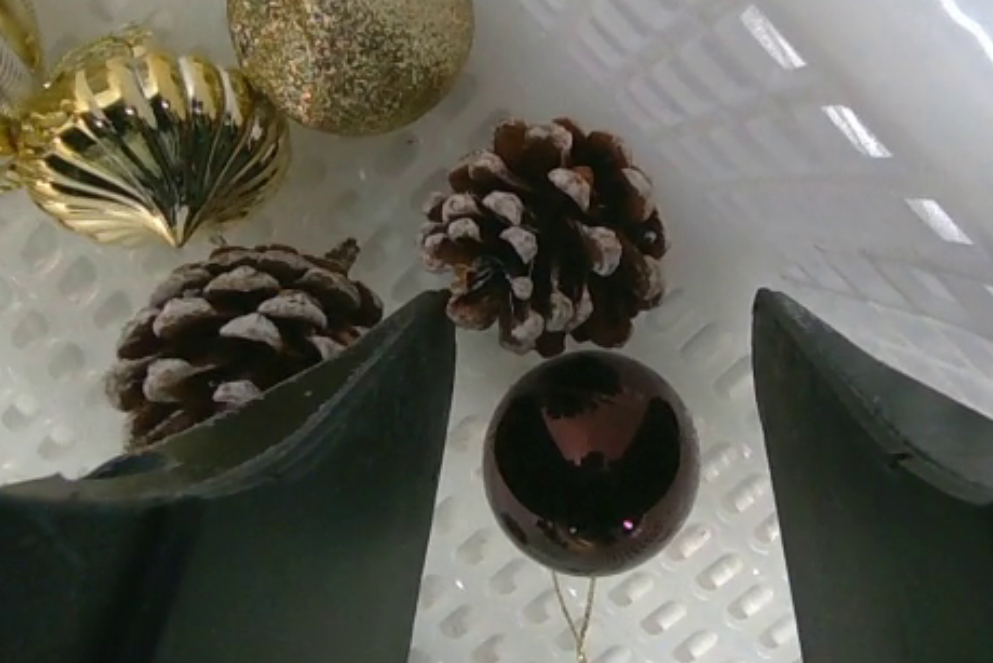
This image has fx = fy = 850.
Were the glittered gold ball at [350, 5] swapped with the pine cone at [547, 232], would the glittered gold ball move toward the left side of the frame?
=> no
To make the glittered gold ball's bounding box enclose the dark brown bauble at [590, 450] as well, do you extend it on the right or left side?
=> right
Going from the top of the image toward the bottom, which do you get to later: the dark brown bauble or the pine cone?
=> the dark brown bauble
